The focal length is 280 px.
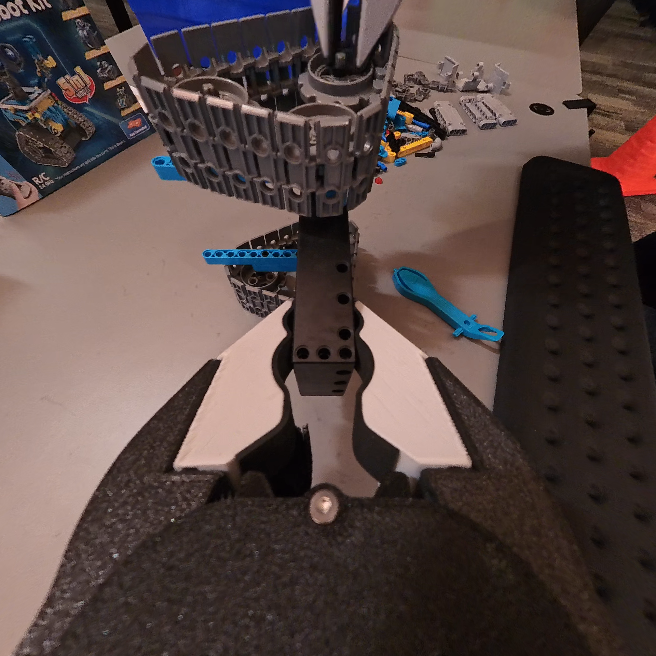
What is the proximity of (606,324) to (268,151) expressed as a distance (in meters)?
0.26

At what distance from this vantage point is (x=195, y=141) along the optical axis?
0.10 metres

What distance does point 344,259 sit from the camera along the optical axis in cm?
12.4

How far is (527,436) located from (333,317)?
0.15 metres

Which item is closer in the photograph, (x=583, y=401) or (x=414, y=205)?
(x=583, y=401)

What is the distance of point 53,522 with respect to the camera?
0.511 ft

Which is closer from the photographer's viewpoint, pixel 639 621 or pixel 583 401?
pixel 639 621

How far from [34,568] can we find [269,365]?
18.7 centimetres

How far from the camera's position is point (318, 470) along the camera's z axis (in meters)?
0.17

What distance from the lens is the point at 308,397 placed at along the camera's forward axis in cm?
19.5

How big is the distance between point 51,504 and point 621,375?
1.214ft

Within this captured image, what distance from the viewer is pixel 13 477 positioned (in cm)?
16.5

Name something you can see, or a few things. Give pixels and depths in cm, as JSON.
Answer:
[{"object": "pale table", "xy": [106, 319], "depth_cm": 21.7}, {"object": "printed kit box", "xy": [53, 106], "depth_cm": 26.1}, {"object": "blue holed beam", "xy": [254, 260], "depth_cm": 18.9}, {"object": "black dimpled mat", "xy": [575, 355], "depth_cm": 19.5}]

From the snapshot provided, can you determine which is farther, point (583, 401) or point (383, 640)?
point (583, 401)

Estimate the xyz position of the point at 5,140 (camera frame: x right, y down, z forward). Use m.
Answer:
(-0.285, -0.166, 0.244)

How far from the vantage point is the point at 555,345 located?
19.9 centimetres

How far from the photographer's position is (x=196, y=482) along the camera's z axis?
2.32 inches

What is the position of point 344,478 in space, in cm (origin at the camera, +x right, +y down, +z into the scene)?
(1.0, 9.4, 17.2)
